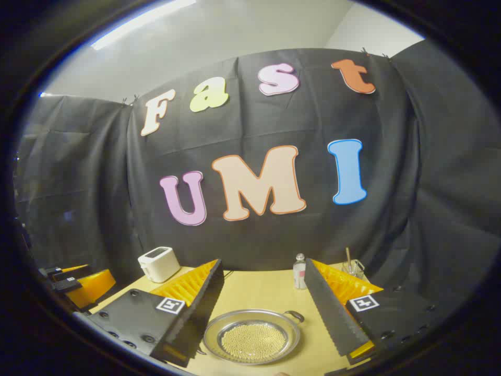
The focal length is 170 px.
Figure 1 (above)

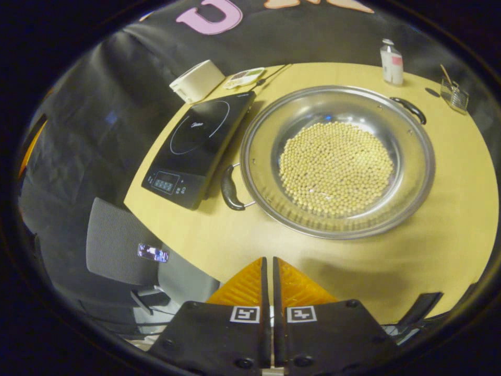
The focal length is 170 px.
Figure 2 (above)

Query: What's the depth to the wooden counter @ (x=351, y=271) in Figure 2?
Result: about 0.170 m
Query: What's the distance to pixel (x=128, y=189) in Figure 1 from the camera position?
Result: about 0.900 m
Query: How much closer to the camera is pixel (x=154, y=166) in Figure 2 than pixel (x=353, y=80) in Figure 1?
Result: 0.132 m
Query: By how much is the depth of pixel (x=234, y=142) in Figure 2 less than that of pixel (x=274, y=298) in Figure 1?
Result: 0.143 m
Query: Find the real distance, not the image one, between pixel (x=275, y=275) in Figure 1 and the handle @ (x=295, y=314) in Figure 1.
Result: about 0.347 m
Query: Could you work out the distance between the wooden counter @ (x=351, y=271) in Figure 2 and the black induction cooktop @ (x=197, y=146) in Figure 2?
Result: about 0.391 m
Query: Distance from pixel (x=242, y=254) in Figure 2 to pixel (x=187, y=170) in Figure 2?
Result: about 0.211 m
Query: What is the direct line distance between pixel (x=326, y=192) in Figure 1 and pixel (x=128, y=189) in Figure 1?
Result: about 1.155 m
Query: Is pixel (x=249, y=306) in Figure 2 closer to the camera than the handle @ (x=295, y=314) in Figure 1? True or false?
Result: true
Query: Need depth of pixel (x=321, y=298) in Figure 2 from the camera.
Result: about 0.073 m
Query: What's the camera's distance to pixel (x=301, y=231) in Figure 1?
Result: about 0.693 m
